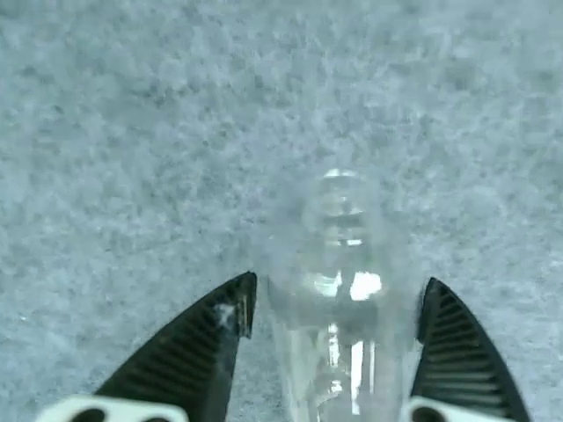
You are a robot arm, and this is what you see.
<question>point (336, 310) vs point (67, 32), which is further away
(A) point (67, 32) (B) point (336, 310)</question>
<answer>(B)</answer>
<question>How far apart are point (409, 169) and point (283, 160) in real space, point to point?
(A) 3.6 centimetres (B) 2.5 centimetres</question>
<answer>(A)</answer>
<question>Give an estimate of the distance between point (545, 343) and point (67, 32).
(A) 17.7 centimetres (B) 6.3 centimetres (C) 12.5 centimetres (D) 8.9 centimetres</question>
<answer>(A)</answer>
